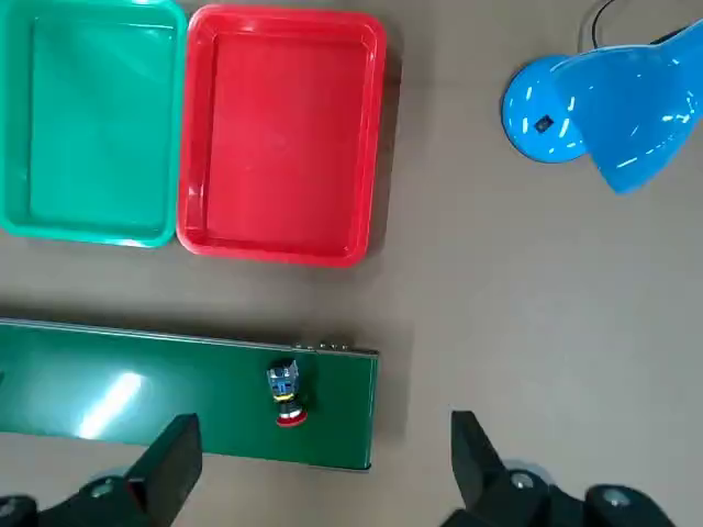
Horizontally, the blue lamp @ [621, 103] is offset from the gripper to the right.
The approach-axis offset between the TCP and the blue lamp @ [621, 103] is 14.2 cm.
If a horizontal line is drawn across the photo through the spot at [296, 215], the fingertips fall below it.
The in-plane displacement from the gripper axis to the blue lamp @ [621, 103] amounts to 18.6 cm right and 14.6 cm up.
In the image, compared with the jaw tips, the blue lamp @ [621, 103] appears higher.
